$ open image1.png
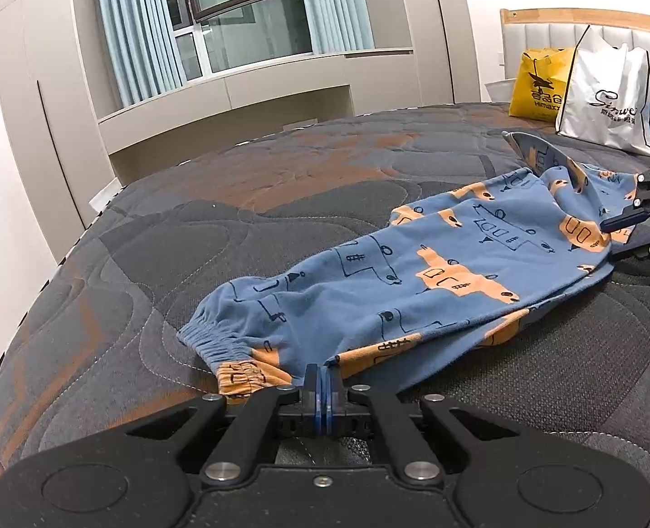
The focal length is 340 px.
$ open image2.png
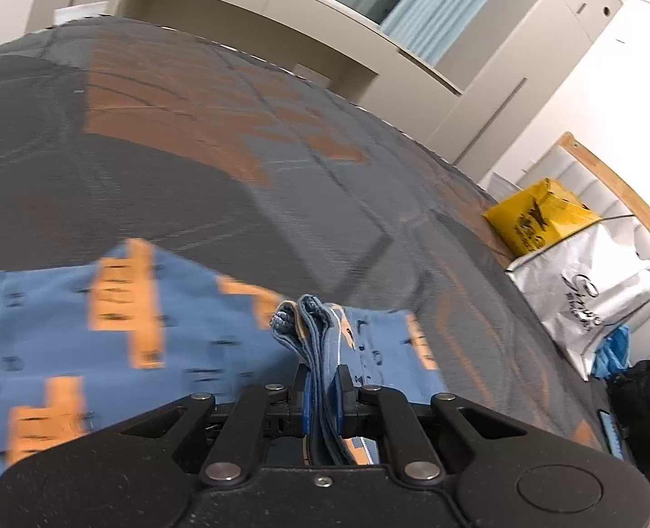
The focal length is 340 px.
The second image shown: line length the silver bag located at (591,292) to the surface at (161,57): 1.057 meters
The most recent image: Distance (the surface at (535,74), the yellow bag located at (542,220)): 1.498 meters
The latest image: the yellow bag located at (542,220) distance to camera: 0.760 meters
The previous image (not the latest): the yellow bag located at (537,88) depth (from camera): 0.821 meters
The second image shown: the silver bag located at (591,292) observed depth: 0.549 meters
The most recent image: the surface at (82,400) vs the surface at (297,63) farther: The surface at (297,63)
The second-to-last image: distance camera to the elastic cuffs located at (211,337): 0.187 meters
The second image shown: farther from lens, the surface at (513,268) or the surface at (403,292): The surface at (513,268)
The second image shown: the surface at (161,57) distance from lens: 0.589 meters
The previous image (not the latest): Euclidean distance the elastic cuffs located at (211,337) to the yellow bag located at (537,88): 1.157 meters
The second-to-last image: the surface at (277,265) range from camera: 0.333 meters
